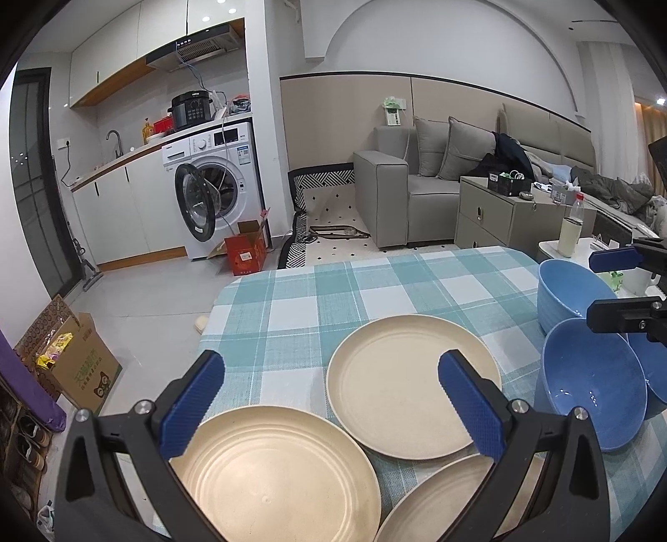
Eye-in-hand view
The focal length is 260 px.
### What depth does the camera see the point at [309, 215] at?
209.6 cm

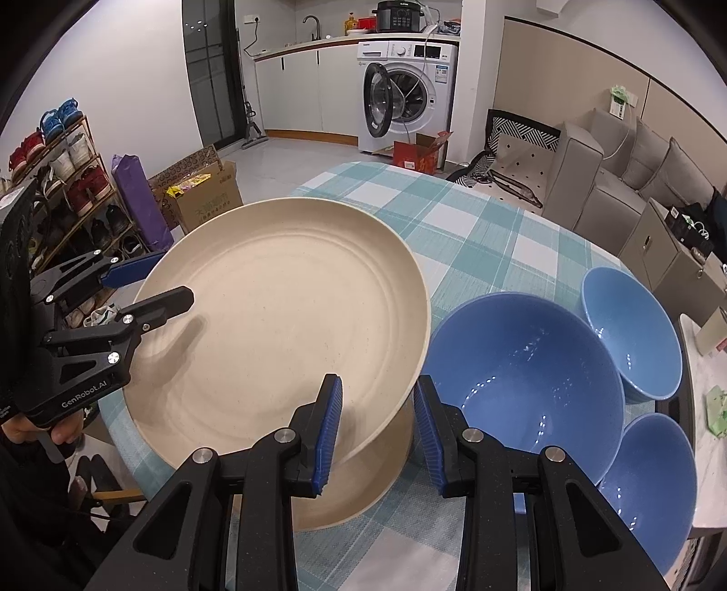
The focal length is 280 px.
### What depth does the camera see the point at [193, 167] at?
120.4 cm

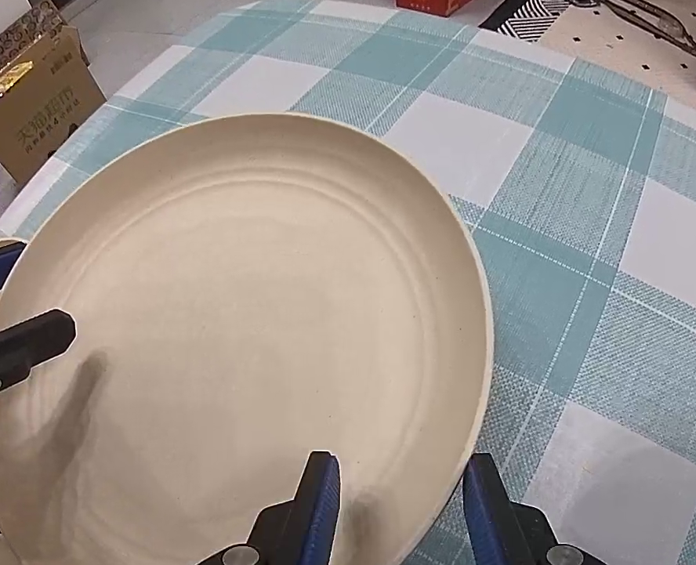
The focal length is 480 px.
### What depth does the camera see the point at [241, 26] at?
39.2 cm

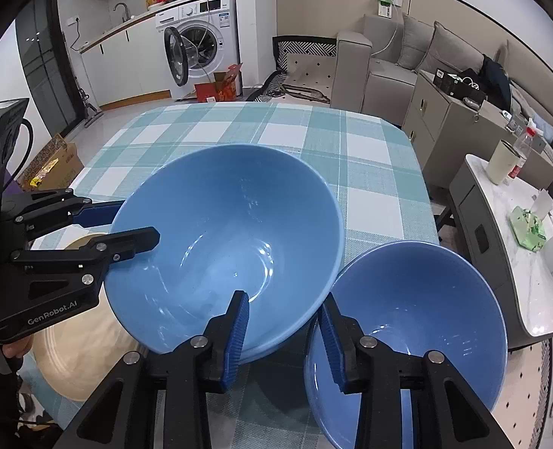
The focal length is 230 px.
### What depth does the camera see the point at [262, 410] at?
15.5 cm

